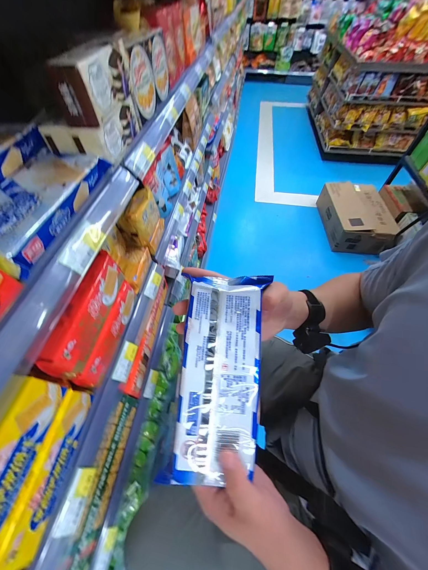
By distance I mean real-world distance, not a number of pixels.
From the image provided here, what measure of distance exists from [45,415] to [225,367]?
0.978ft

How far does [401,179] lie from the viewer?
1.677m

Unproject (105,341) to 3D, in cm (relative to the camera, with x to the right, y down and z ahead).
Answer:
(-22.4, 11.7, 44.9)

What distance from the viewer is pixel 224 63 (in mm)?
1582

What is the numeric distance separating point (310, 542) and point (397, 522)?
0.309 ft

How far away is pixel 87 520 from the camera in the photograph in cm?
47.7

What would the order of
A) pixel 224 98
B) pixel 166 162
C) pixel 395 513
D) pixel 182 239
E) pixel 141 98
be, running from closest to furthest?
pixel 395 513 < pixel 141 98 < pixel 166 162 < pixel 182 239 < pixel 224 98

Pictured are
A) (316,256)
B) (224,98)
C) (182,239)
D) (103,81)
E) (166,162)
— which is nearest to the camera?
(103,81)

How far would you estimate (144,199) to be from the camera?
0.584 metres

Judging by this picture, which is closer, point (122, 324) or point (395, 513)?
point (395, 513)

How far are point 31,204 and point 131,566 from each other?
0.627m

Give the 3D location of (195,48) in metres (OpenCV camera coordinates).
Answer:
(-0.072, -0.921, 0.848)

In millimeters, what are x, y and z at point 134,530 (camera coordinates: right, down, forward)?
(-160, 495, 439)

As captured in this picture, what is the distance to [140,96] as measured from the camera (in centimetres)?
48.3

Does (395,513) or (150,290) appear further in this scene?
(150,290)

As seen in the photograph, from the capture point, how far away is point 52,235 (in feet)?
0.959

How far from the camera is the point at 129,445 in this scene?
69.9 cm

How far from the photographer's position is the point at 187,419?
0.242m

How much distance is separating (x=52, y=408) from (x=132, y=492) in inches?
20.24

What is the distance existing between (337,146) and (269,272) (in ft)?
5.405

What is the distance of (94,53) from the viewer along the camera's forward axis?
0.319 m

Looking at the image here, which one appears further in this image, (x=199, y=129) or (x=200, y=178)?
(x=200, y=178)

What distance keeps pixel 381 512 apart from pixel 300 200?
2179 mm
